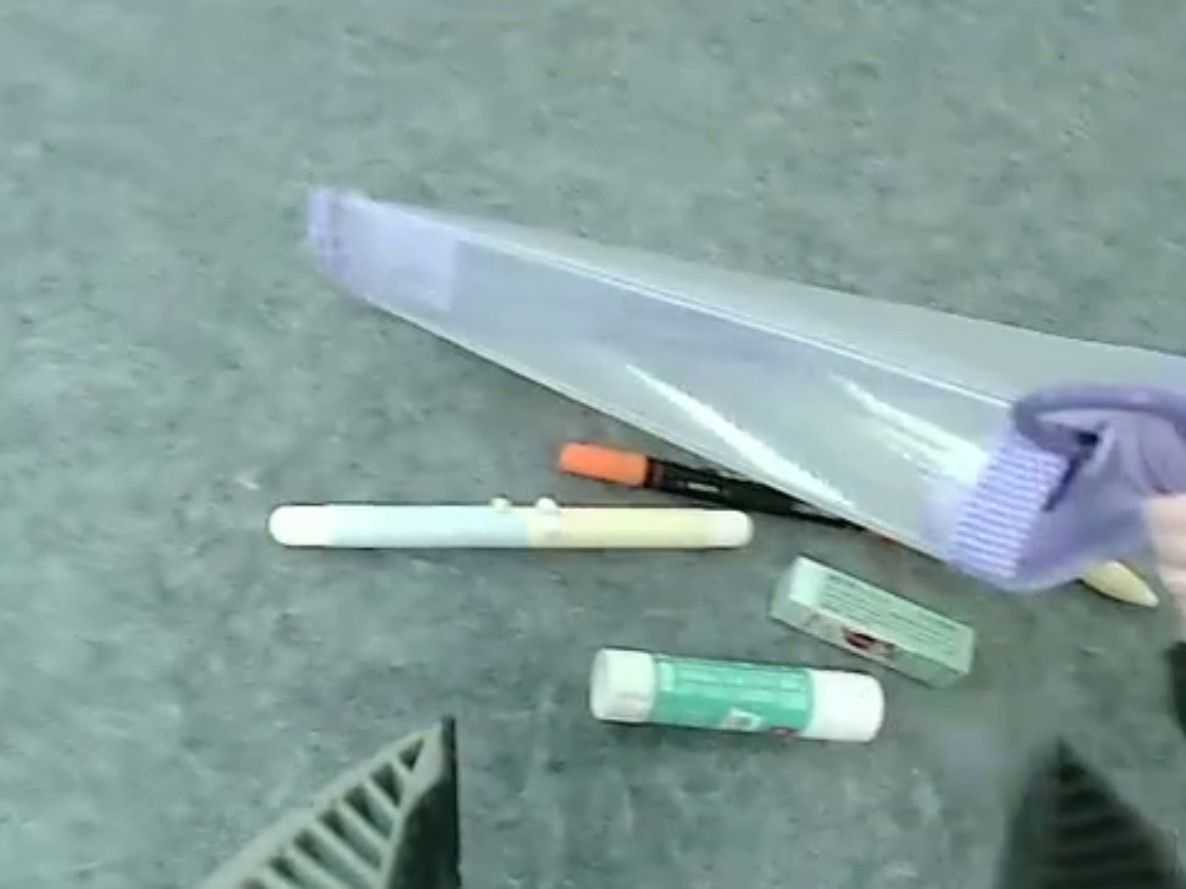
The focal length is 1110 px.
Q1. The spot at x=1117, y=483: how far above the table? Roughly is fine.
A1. 18cm

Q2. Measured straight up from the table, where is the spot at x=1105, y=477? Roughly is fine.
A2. 18cm

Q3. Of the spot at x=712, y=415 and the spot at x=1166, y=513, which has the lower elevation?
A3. The spot at x=712, y=415

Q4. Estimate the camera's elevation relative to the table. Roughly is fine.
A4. 29cm

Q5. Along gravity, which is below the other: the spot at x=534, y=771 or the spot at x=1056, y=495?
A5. The spot at x=534, y=771

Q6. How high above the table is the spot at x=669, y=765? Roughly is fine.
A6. 0cm

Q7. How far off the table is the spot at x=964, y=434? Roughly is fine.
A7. 17cm

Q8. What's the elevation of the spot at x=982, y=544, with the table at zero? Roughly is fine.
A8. 17cm

